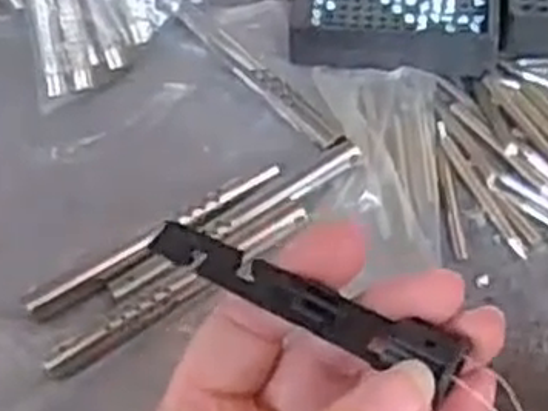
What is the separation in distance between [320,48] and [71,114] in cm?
11.2

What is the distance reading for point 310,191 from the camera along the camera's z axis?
40.1 cm

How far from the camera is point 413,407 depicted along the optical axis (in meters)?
0.219

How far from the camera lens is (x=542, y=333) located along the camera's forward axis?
368 millimetres

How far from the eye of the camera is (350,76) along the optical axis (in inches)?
17.14

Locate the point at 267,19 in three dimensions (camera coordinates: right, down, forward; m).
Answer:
(-0.003, -0.085, 0.461)

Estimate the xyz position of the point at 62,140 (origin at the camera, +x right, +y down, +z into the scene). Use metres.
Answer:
(-0.089, -0.028, 0.437)

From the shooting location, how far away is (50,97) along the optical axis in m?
0.444

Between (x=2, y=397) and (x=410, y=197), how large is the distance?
170 millimetres

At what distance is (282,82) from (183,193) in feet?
0.219

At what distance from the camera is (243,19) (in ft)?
1.517

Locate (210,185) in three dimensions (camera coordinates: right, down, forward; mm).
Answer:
(-25, -8, 410)

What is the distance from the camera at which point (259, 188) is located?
1.330 ft

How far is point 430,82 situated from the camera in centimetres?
43.0

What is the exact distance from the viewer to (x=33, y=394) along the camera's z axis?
367 mm

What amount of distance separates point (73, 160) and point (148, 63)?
5.6cm
